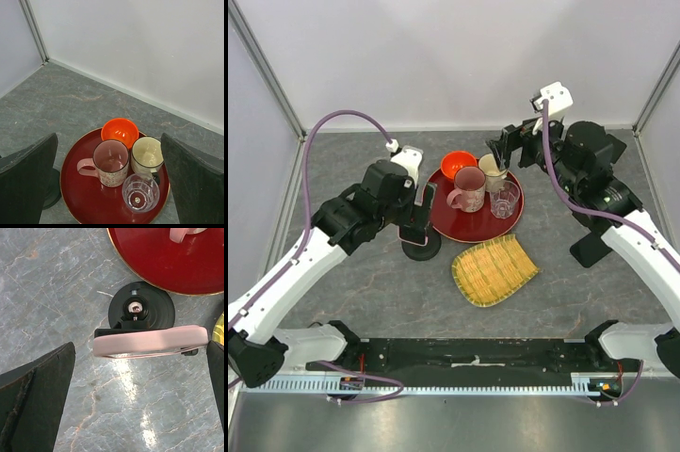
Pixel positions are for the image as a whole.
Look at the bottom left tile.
can u tell if the round red tray at pixel <210, 265> is left or right of gripper
[A] left [B] right
-> B
Give the along-axis distance from the fingertip plane to the round red tray at pixel <210, 265>.
[A] 0.154 m [B] 0.233 m
-> B
